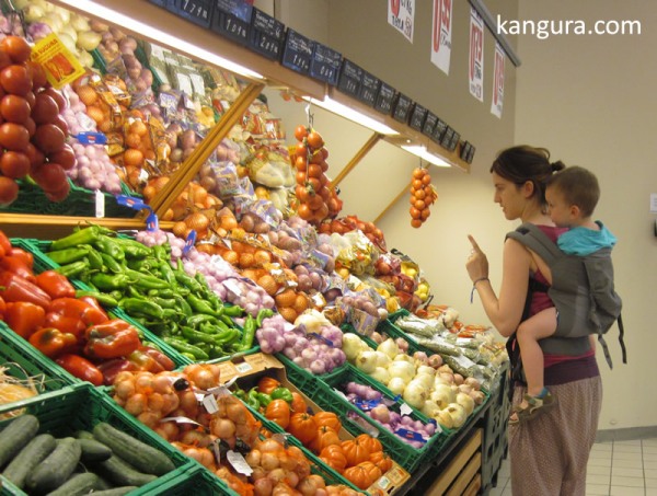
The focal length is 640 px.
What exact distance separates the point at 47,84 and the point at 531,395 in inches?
91.5

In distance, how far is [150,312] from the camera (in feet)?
9.78

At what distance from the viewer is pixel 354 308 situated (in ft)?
14.1

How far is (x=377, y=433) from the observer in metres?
3.22

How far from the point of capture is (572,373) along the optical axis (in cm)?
288

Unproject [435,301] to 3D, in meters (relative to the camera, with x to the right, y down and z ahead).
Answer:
(1.28, 0.64, 7.66)

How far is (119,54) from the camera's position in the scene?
14.1ft

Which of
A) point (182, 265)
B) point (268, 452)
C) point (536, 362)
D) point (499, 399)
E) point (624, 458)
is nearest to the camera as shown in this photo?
point (268, 452)

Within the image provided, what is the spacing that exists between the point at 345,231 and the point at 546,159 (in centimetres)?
283

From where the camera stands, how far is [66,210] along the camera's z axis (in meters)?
3.38

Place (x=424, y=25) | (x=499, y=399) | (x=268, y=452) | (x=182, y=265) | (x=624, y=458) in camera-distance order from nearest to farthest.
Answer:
(x=268, y=452) < (x=182, y=265) < (x=499, y=399) < (x=624, y=458) < (x=424, y=25)

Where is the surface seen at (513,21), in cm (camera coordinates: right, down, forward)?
(208, -255, 719)

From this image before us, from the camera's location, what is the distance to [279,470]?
7.86 ft

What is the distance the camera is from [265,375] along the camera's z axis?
11.0 ft

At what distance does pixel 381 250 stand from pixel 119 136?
2.89 meters

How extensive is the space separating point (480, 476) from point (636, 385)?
3.57 metres

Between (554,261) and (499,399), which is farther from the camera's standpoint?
(499,399)

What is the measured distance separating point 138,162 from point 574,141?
5055mm

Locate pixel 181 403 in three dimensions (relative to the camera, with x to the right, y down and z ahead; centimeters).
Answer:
(-53, 56, 229)

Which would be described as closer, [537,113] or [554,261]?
[554,261]

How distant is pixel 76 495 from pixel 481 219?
627 cm

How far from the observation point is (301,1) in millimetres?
7016

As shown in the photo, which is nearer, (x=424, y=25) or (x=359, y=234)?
(x=359, y=234)
